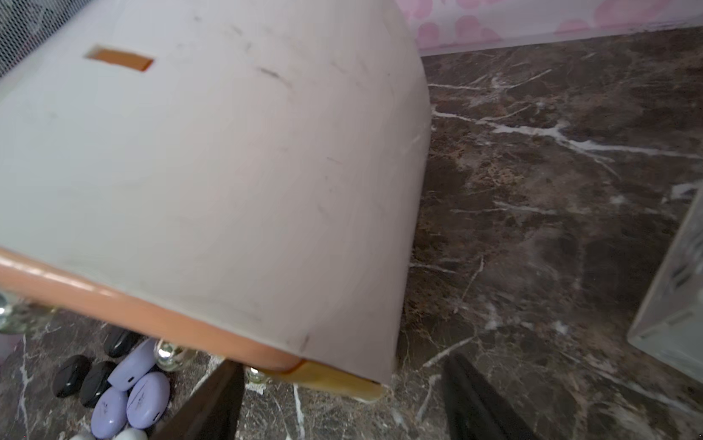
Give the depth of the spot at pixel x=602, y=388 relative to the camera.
About 19.1 cm.
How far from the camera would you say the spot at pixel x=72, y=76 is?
About 8.2 cm.
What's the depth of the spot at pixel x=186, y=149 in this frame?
About 8.2 cm.
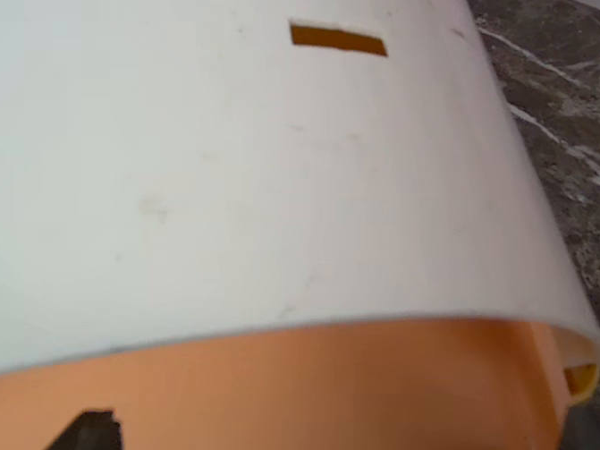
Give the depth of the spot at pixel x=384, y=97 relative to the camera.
About 12.3 cm.
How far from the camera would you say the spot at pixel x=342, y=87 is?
About 12.1 cm.
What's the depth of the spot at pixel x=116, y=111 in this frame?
About 11.2 cm.
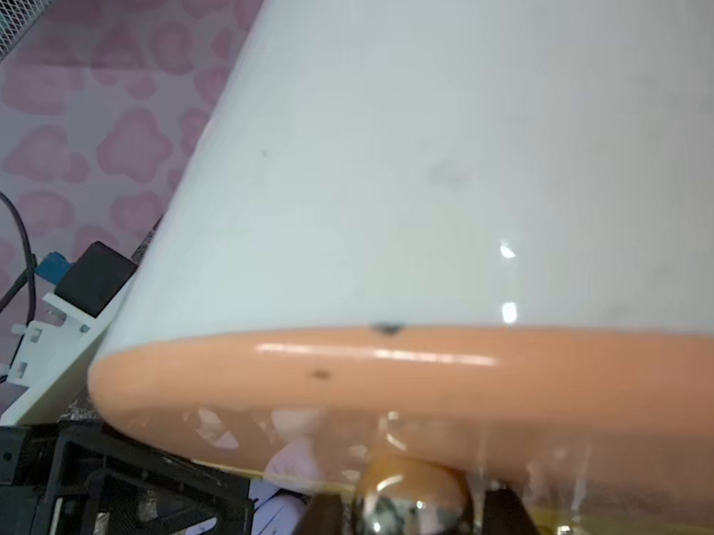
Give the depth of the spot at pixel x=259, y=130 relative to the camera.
About 8.4 cm.
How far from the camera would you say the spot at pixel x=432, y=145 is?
About 6.4 cm.
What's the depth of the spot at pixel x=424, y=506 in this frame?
About 7.1 cm.
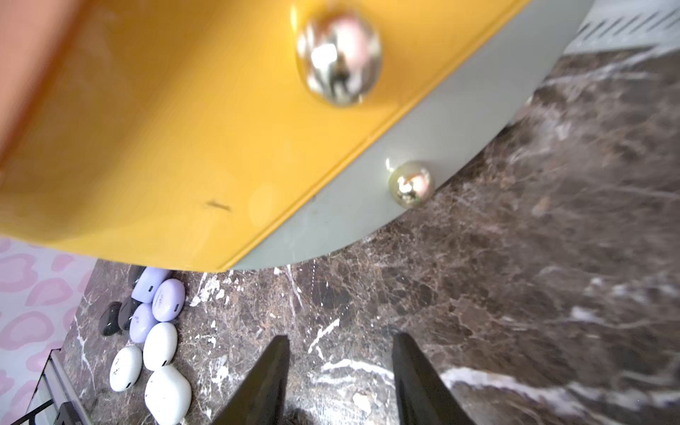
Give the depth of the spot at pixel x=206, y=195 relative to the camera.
About 8.1 cm.
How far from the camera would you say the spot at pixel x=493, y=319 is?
About 13.9 cm.
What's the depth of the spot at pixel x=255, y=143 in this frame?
About 7.2 cm.
